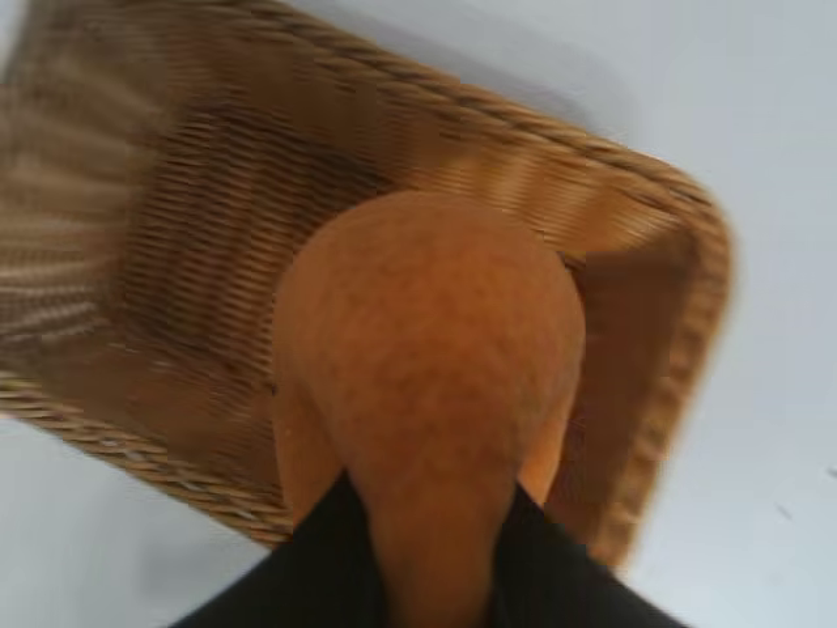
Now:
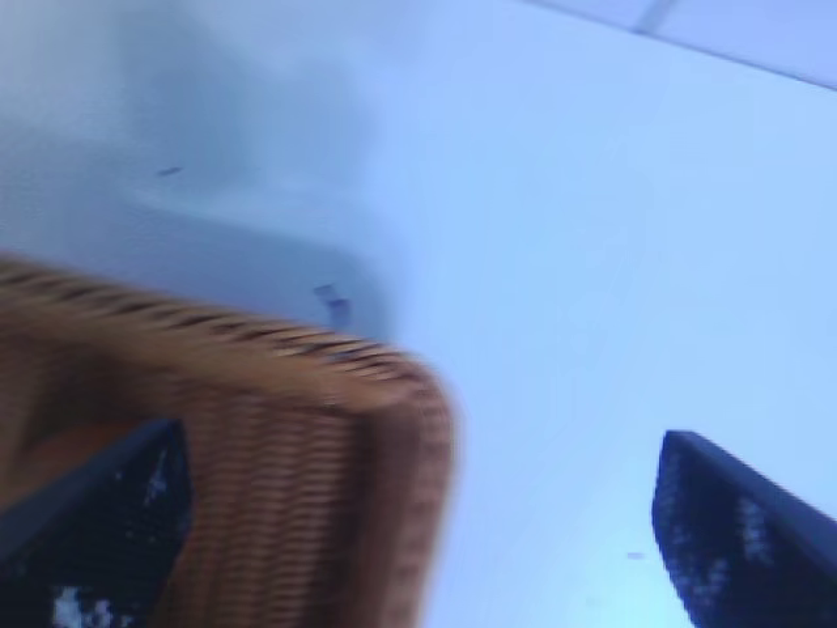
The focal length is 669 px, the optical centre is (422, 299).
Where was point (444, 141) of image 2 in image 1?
out of view
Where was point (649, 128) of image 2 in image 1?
out of view
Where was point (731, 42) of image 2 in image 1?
out of view
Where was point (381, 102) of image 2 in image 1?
out of view
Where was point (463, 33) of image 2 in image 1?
out of view
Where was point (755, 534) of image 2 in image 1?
on the gripper
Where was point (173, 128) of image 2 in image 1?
out of view
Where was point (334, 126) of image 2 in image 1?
out of view
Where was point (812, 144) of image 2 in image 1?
out of view
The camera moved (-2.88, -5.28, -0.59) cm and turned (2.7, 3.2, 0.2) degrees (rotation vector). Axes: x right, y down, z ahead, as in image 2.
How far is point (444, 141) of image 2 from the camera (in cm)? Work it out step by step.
Match in image 1: out of view, so can't triangulate
Estimated depth ≈ 34.1 cm
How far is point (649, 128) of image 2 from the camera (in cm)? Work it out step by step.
Match in image 1: out of view, so can't triangulate
Estimated depth ≈ 34.6 cm
